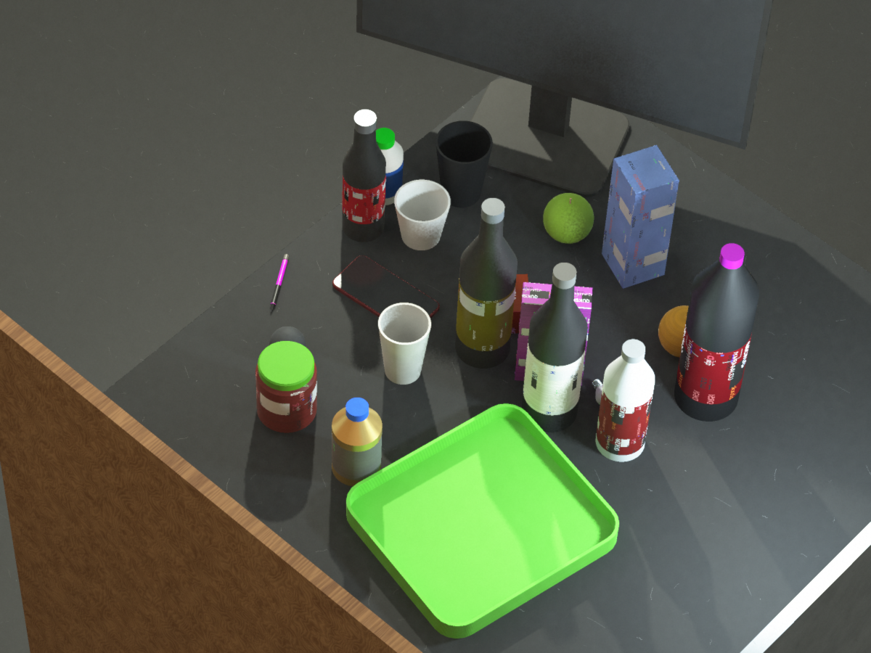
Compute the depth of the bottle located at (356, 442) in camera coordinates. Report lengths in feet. 12.1 ft
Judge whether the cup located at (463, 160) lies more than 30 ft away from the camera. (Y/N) N
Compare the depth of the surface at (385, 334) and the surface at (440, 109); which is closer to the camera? The surface at (385, 334)
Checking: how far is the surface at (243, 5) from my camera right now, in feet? 17.4 ft
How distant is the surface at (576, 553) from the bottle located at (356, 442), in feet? 1.1 ft
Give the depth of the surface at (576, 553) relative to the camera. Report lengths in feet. 12.2 ft
